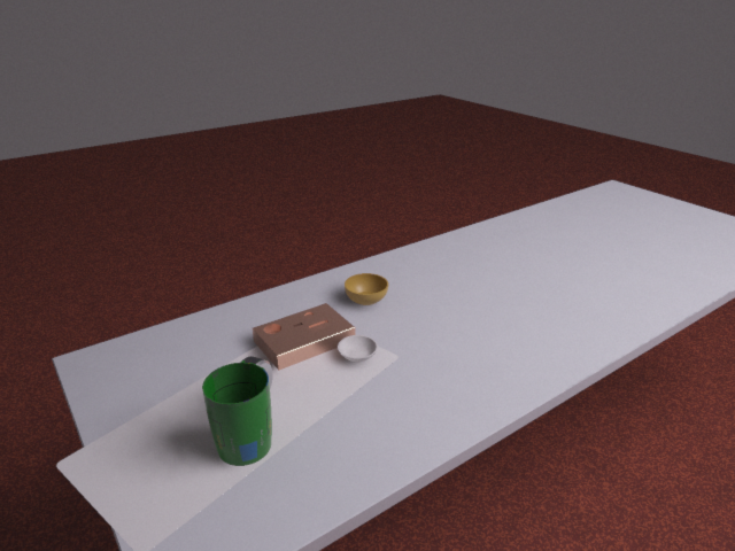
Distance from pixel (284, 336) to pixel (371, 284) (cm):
28.7cm
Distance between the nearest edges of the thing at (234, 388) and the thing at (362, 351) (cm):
18.1cm
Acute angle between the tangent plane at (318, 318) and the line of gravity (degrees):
89 degrees
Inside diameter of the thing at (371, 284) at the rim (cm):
9.2cm
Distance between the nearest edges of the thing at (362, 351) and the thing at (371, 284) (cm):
12.3cm
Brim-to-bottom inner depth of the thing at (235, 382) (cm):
12.4cm
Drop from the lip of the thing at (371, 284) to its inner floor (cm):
3.7cm
